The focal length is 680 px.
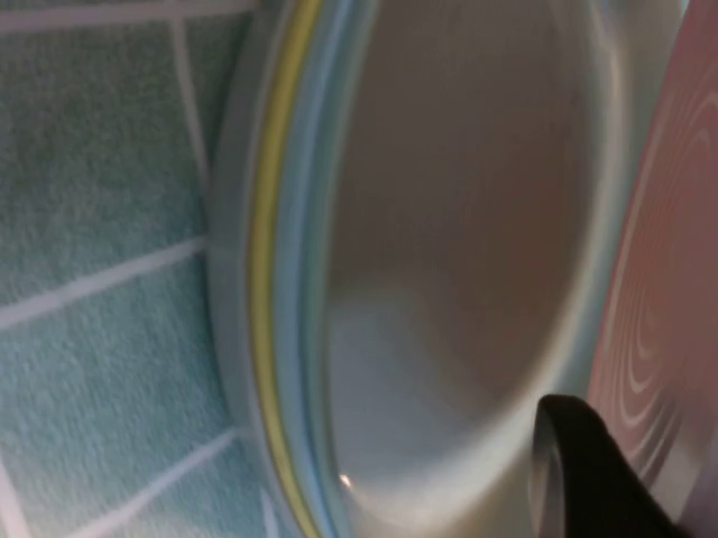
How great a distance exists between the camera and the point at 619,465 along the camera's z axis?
0.09 m

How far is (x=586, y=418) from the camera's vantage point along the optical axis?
10.4 cm

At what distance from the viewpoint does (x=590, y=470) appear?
0.09 meters

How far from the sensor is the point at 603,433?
9.9cm

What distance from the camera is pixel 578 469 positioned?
0.09 meters

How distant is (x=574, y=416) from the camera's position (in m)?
0.10

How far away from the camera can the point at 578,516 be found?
3.09 inches

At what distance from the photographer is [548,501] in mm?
103

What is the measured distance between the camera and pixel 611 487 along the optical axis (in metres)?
0.09

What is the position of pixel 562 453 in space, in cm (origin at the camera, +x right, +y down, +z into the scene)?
(2.7, 2.4, 9.3)
